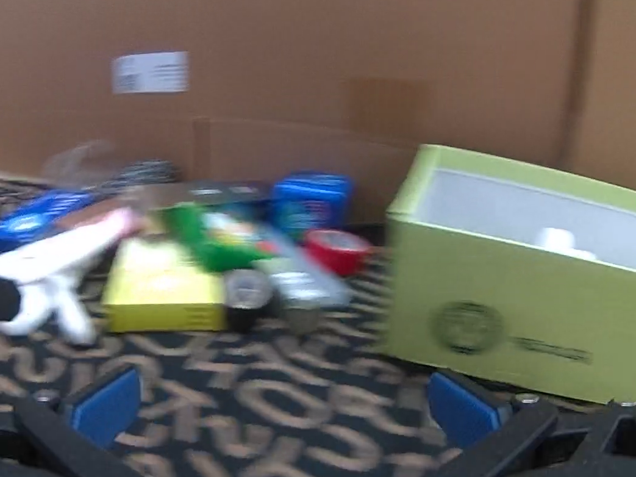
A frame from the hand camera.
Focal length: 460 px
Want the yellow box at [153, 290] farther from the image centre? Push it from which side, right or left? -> Right.
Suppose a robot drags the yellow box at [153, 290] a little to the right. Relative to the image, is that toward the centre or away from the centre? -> Toward the centre.
